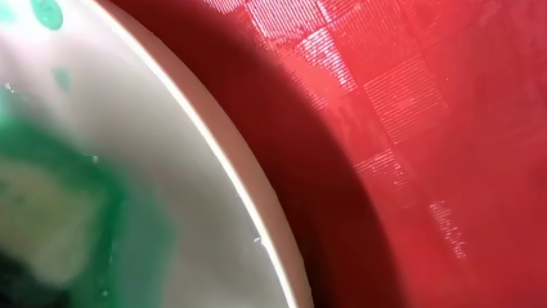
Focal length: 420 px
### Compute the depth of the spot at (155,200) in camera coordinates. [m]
~0.107 m

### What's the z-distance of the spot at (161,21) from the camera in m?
~0.095 m

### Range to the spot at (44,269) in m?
~0.100 m

